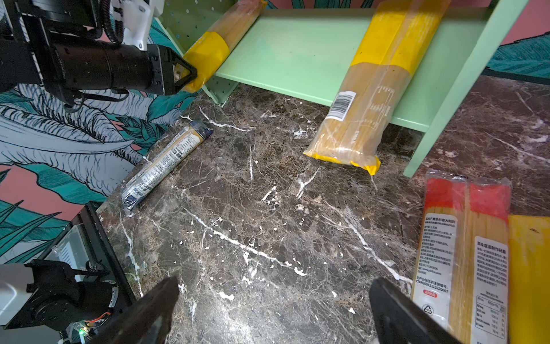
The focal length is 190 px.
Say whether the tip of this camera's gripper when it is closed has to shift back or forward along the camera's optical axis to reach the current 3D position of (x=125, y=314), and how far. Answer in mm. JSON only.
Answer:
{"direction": "back", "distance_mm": 23}

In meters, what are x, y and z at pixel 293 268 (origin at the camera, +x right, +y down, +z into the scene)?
(0.035, 0.140, 0.318)

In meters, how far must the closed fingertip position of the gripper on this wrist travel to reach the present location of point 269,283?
0.254

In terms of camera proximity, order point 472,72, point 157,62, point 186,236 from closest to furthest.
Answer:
point 472,72, point 157,62, point 186,236

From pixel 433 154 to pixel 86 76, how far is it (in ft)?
1.662

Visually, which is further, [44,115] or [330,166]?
[44,115]

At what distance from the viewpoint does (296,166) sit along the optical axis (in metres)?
0.397

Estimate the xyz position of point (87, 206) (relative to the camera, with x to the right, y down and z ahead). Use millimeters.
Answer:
(-553, 81, 576)

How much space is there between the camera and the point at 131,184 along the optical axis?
1.610 feet

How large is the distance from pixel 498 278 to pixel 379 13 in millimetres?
345

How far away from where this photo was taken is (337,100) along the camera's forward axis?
228mm

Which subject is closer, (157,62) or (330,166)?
(157,62)

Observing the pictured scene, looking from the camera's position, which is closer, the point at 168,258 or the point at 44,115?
the point at 168,258

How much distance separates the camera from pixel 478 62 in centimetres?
14.6

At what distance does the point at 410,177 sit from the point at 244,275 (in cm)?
31.4

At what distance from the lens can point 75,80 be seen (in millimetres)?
226

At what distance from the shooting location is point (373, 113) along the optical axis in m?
0.203

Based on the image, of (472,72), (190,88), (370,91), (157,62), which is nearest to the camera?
(472,72)

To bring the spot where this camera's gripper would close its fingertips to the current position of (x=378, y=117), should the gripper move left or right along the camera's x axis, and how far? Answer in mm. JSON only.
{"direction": "right", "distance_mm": 112}

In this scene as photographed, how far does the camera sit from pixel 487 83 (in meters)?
0.339

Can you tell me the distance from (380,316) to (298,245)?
257 millimetres

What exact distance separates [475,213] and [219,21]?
551 mm

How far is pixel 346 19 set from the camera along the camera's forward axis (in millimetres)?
331

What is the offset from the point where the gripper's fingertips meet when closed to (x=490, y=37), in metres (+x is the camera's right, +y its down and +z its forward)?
(0.150, -0.140, 0.037)

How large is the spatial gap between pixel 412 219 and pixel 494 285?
0.101 meters

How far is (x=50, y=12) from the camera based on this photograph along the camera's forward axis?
0.652ft

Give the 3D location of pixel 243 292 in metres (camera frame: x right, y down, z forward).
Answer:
(-0.049, 0.182, 0.328)
